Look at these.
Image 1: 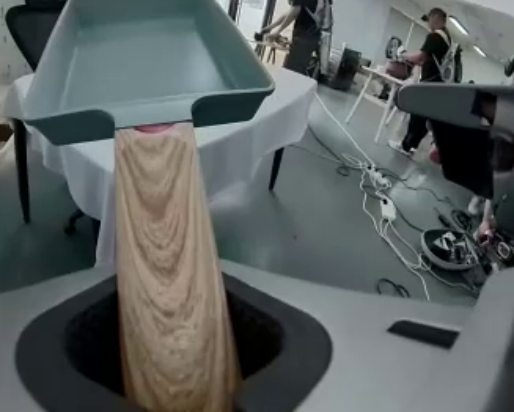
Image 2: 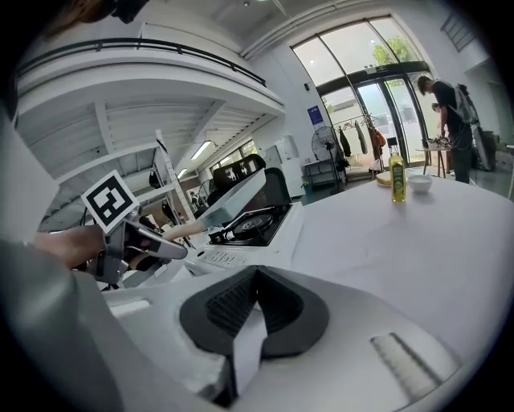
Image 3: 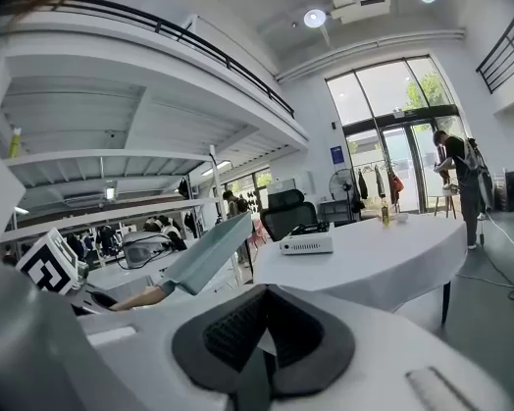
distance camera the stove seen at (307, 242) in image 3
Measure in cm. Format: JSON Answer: {"result_cm": 64.8}
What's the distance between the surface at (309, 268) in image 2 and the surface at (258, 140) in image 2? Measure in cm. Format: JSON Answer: {"result_cm": 409.2}
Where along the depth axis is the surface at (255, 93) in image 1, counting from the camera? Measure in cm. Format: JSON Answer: {"result_cm": 13.3}
